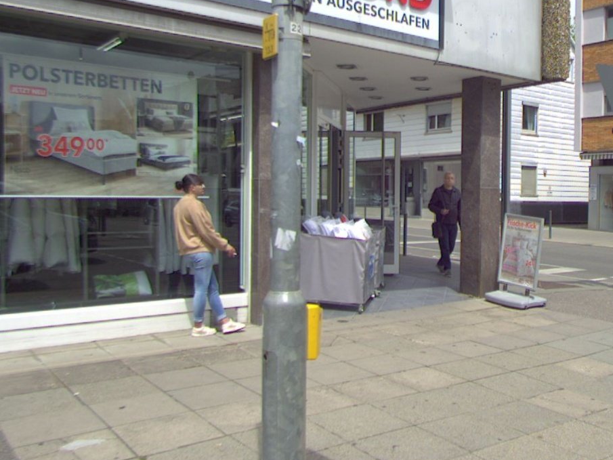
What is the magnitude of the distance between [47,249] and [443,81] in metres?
5.49

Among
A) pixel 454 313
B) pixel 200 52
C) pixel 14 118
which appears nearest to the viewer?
pixel 14 118

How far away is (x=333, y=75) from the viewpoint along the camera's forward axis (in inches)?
367

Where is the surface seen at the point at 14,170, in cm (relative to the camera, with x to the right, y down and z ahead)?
(-243, -49, 617)

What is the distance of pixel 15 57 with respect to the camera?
615 cm

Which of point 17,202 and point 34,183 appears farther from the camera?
point 17,202

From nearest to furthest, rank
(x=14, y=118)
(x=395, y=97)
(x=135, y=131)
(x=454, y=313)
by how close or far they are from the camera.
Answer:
(x=14, y=118)
(x=135, y=131)
(x=454, y=313)
(x=395, y=97)

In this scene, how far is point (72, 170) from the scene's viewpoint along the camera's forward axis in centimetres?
642

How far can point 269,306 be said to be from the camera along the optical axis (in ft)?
23.4

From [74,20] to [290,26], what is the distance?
13.9ft

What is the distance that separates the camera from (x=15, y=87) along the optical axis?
616 centimetres

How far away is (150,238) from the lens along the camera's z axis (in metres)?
7.73

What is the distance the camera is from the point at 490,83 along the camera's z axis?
28.5 ft

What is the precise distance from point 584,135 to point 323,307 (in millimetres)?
20633

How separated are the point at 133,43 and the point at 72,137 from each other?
6.48 feet

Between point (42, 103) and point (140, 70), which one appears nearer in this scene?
point (42, 103)

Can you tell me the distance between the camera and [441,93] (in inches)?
410

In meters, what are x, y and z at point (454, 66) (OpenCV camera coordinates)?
(1.89, -2.02, 8.35)

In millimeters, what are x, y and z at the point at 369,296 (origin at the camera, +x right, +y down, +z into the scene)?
(817, 809, 8514)

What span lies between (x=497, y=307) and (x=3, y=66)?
5672 mm

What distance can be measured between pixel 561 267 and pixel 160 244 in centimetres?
856

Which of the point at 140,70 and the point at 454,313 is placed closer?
the point at 140,70

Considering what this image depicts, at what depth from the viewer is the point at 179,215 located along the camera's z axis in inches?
261
